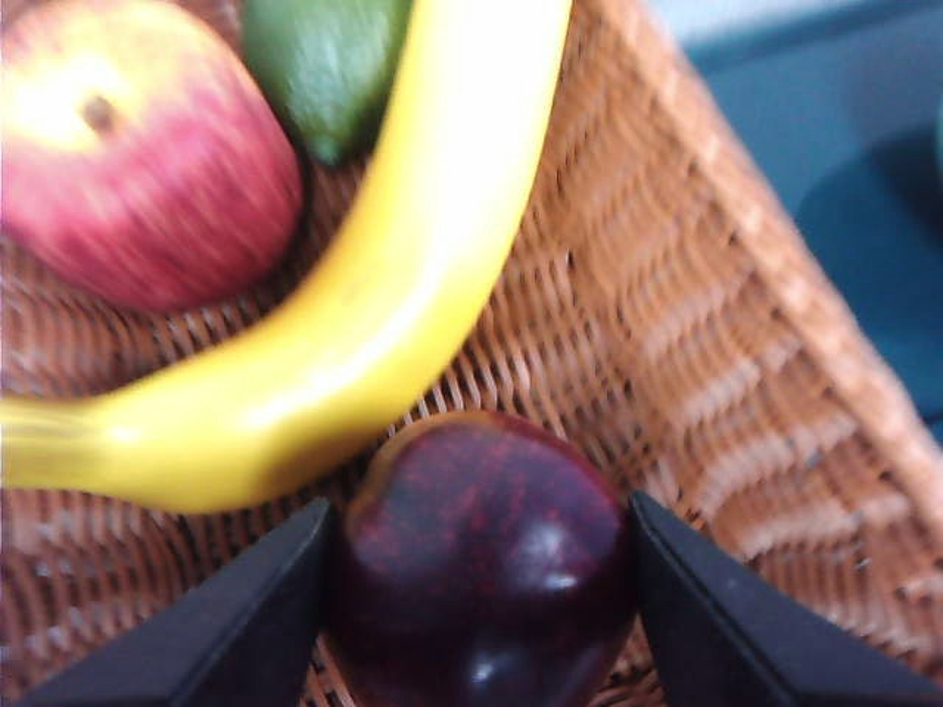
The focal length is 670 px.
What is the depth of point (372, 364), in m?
0.151
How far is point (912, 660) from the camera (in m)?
0.133
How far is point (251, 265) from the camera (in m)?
0.169
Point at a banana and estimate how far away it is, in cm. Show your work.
Location: (369, 280)
Opposite edges: (110, 495), (561, 59)
Apparent size = √((561 - 110)² + (495 - 59)²) = 627 px
Physical size ≈ 14.5 cm
Distance from the camera = focal length · physical size / apparent size = 670 · 14.5 / 627 = 15.5 cm
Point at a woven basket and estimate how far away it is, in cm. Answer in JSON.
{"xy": [707, 368], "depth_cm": 16.9}
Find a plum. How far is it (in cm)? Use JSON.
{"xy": [484, 558], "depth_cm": 9.4}
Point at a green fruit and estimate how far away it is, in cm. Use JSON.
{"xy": [329, 67], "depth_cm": 17.5}
